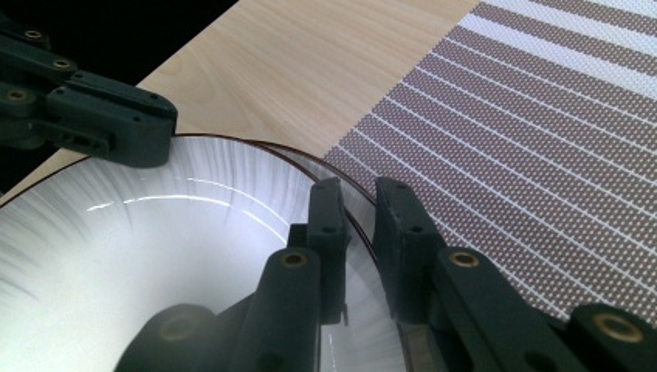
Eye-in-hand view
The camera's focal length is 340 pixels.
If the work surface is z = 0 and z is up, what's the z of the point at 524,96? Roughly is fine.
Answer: 0 mm
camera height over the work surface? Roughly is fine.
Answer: 145 mm
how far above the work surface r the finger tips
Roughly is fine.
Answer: 44 mm
